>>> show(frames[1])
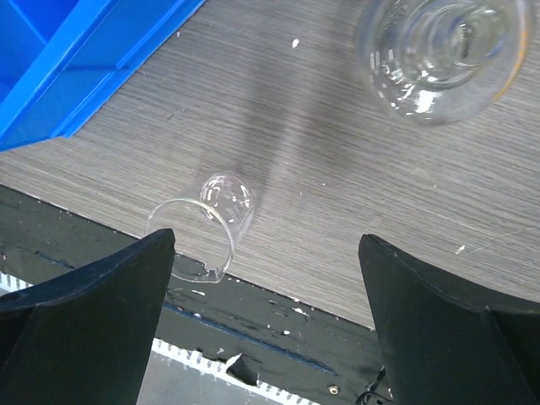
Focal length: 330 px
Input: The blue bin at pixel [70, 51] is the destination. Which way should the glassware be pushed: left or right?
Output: left
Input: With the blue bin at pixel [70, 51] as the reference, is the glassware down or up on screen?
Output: down
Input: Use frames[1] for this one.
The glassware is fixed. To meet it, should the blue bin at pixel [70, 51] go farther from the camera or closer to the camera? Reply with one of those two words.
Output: farther
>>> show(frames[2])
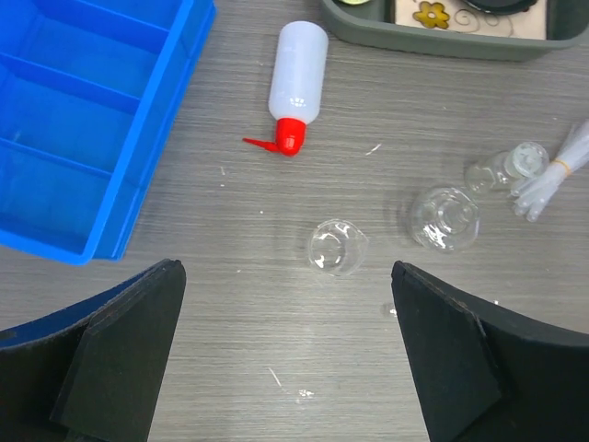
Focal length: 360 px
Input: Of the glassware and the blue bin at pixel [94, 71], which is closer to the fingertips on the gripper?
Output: the glassware
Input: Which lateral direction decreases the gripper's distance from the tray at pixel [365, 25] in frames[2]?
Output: right
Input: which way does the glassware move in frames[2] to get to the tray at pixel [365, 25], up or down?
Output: up
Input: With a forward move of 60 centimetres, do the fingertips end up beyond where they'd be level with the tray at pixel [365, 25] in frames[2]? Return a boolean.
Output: true
